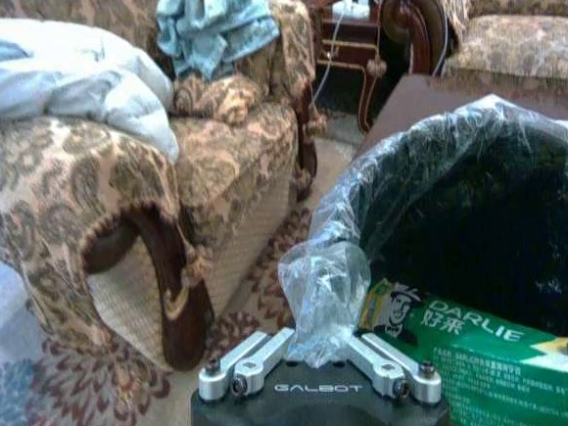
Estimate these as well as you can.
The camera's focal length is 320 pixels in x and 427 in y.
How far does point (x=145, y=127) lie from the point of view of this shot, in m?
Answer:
~0.913 meters
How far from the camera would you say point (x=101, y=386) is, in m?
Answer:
~1.129 meters
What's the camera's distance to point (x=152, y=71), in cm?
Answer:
~114.8 centimeters
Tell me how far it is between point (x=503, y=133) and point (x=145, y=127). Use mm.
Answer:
~894 millimeters
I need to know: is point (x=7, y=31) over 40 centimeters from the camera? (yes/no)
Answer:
yes
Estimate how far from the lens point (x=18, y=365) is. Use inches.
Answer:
~47.8 inches
